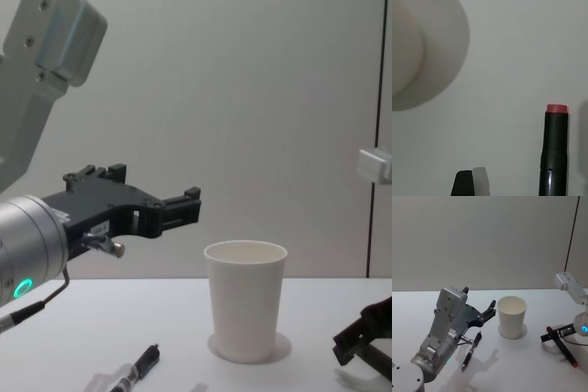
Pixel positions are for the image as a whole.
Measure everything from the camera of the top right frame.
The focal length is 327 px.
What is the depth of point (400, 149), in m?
0.199
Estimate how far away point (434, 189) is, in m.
0.193
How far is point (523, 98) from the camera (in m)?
0.203
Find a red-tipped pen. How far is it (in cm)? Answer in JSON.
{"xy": [551, 149], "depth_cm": 18.0}
